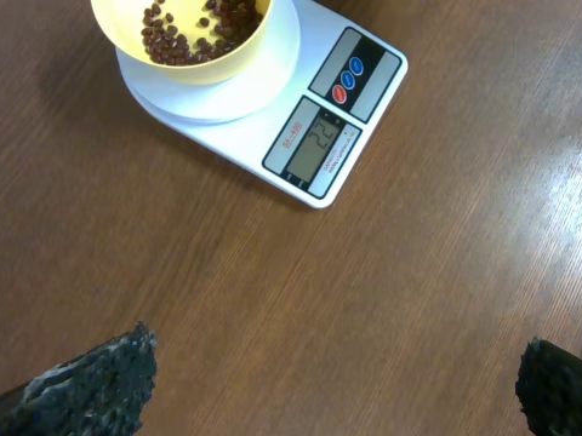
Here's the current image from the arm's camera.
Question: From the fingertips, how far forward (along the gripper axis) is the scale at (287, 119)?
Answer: It's 243 mm.

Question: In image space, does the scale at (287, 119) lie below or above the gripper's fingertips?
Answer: In the image, the scale at (287, 119) is above the gripper's fingertips.

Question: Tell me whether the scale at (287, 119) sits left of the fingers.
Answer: yes

